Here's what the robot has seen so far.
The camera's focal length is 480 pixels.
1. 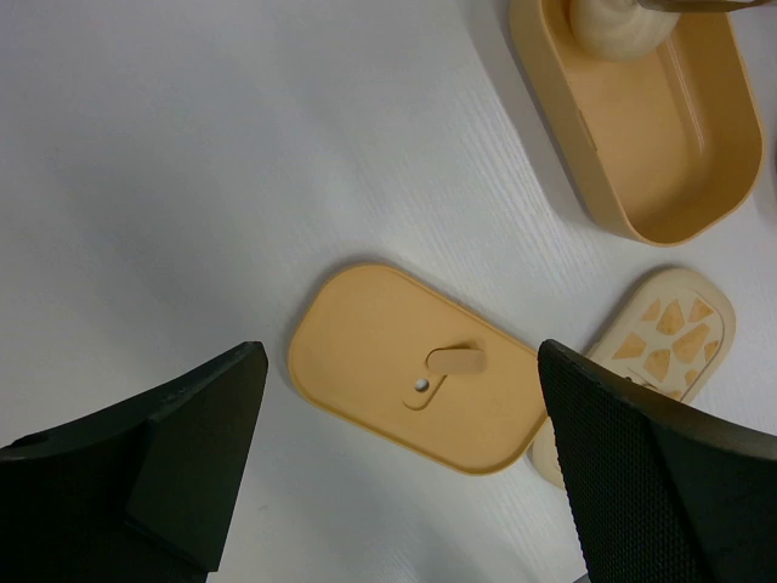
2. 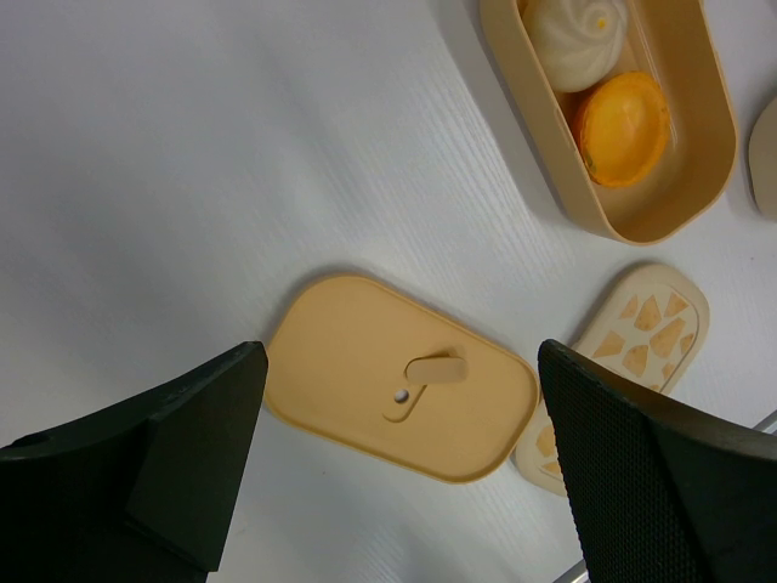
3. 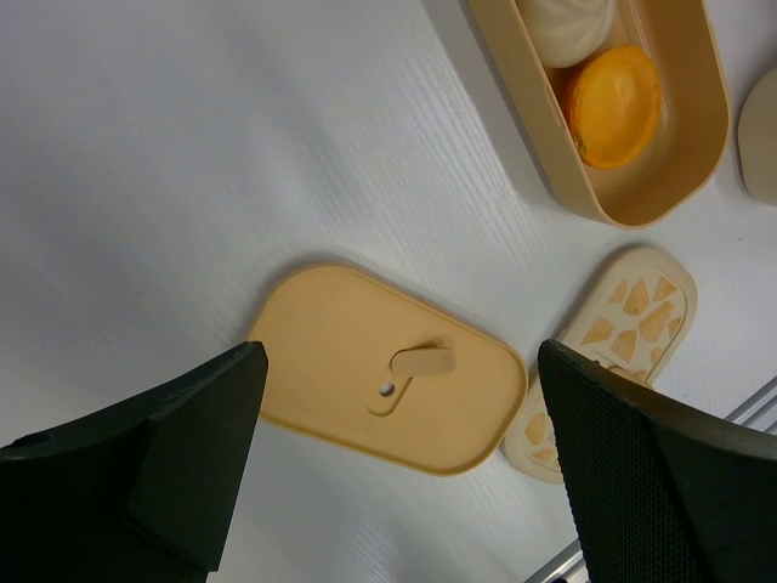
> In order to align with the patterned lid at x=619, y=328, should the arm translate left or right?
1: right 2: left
1
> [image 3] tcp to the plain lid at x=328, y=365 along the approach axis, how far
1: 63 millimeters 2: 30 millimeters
1
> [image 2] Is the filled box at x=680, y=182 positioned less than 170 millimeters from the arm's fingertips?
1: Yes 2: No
2
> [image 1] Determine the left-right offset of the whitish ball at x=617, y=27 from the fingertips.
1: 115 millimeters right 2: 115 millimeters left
1
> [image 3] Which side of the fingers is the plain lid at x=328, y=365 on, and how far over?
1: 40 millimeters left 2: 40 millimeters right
1
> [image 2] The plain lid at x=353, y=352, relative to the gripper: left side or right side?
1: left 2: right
1
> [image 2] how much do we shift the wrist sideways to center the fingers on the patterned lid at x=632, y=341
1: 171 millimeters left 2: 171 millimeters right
2
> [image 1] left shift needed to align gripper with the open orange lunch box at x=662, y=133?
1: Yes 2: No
2
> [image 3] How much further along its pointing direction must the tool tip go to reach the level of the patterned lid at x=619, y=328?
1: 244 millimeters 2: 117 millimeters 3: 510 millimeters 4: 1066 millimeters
2
